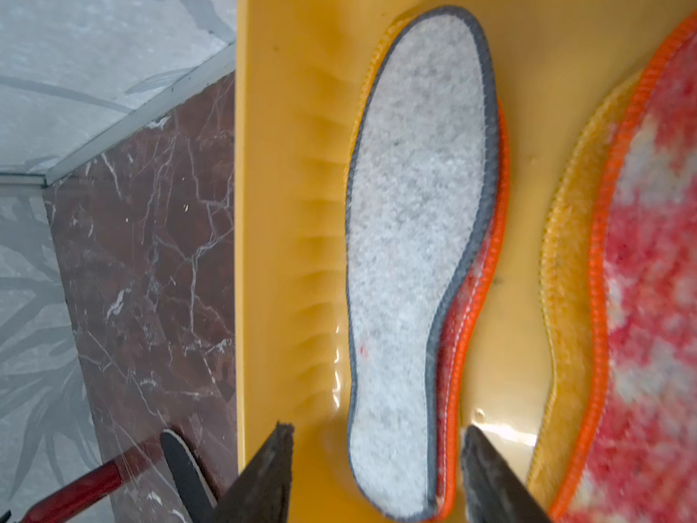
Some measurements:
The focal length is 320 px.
<question>Pixel (x=37, y=482) and pixel (x=213, y=116): which one is nearer to the camera?</question>
<answer>pixel (x=213, y=116)</answer>
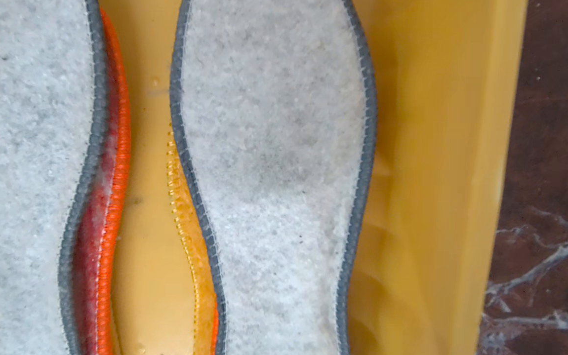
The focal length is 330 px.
<question>Pixel (x=179, y=253) and pixel (x=444, y=314): which one is nearer to the camera?</question>
<answer>pixel (x=444, y=314)</answer>
